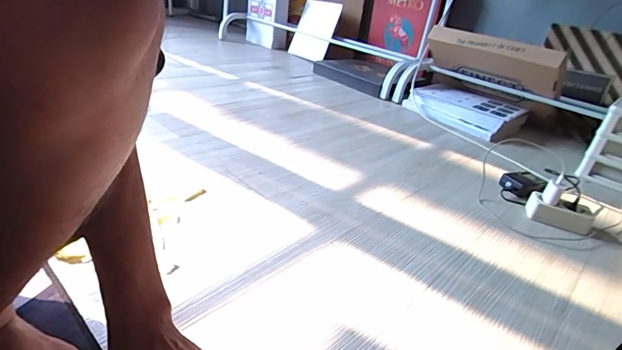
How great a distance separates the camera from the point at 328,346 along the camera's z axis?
44.3 centimetres

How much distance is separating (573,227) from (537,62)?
0.491 m

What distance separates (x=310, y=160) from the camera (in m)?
0.905

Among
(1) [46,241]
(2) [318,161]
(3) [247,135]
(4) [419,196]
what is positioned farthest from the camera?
(3) [247,135]

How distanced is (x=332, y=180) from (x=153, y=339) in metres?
0.561

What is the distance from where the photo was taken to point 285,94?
1.309 m

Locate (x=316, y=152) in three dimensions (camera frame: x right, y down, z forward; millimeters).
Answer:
(14, -57, 923)

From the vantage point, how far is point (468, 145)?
1083mm

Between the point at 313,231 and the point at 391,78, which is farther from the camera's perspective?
the point at 391,78

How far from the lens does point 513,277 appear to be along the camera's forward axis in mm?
588

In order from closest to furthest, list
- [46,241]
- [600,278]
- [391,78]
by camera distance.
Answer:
1. [46,241]
2. [600,278]
3. [391,78]

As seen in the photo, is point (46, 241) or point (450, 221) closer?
point (46, 241)

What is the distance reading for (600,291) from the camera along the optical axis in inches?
22.95

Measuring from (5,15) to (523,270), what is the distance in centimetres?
69.2

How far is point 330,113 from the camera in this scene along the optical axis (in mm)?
1180

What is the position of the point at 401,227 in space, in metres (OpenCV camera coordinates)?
(0.164, 0.094, 0.672)

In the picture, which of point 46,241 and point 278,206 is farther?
point 278,206

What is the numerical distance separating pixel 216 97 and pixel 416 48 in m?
0.852

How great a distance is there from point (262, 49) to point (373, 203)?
1640 millimetres

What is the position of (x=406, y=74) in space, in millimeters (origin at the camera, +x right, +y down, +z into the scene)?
(359, -378, 1400)

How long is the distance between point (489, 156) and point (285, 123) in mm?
573

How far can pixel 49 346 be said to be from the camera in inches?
13.91

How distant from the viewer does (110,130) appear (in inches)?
6.26
